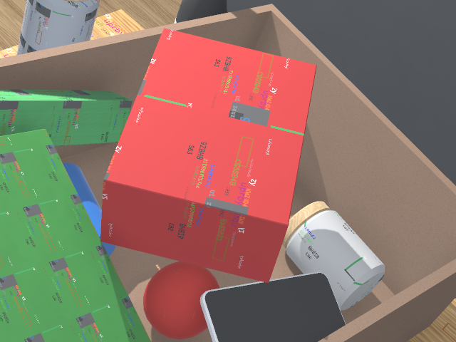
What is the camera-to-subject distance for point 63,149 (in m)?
0.918

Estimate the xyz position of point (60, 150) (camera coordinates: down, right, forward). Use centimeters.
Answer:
(-2.3, -19.2, 91.6)

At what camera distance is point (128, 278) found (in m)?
0.844

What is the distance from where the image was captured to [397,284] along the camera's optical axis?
3.099 ft

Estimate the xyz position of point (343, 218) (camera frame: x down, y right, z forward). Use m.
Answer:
(0.058, 0.143, 0.982)

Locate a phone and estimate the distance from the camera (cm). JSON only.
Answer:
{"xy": [273, 311], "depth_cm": 78.9}

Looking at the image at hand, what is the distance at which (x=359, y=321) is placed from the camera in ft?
2.243

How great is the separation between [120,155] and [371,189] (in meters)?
0.365

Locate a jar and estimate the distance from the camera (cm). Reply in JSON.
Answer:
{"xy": [333, 253], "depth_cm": 87.2}

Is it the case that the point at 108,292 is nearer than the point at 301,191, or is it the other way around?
the point at 108,292

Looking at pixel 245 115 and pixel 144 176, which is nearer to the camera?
pixel 144 176

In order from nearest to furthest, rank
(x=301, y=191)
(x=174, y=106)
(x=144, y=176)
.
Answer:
(x=144, y=176) < (x=174, y=106) < (x=301, y=191)

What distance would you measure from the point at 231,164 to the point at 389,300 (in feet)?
0.615

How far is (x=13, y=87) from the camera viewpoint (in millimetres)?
787

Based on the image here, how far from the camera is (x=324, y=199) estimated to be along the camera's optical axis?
99.8 centimetres

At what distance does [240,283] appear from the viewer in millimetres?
888

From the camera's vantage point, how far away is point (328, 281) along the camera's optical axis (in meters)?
0.843

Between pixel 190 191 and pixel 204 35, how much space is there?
31.2 cm

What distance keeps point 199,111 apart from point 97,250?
15.6 cm
